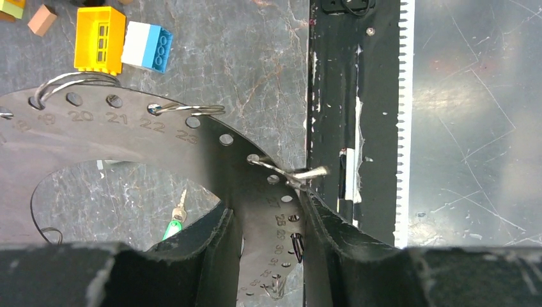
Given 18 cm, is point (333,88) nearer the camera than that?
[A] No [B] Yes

A

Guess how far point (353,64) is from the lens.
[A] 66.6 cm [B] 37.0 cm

B

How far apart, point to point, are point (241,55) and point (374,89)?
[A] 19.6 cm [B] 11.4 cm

A

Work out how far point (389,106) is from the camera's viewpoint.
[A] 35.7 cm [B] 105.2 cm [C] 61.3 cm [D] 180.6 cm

A

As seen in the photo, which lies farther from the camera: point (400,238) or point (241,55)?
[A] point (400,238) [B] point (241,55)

B

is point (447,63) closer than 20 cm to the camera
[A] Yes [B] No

B

